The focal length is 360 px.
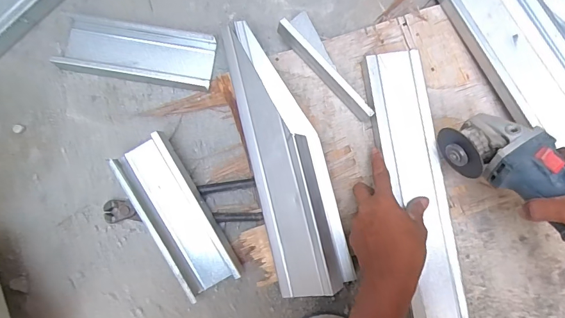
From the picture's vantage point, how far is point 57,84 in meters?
0.528

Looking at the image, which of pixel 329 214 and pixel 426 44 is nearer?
pixel 329 214

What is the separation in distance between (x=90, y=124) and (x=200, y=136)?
160 millimetres

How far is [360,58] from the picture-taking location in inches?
20.83

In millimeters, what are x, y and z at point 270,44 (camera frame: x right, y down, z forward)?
(-18, -173, 548)

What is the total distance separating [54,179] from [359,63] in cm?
46.7

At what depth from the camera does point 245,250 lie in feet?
1.656

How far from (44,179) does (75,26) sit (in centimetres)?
22.3

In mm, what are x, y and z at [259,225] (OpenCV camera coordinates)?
(-33, 94, 513)

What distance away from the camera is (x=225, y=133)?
1.740 feet

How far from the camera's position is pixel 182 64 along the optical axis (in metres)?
0.530

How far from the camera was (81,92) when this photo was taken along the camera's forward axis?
527mm

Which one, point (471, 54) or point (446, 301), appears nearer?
point (446, 301)

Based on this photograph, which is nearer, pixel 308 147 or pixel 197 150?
pixel 308 147

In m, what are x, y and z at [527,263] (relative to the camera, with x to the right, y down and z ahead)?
(0.351, 0.150, 0.519)

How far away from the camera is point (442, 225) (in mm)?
482

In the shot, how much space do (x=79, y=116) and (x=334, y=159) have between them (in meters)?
0.375

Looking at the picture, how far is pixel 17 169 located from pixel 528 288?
0.743m

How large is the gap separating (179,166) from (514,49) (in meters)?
0.477

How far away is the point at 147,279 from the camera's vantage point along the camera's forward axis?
509 mm

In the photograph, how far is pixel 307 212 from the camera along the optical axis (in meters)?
0.444
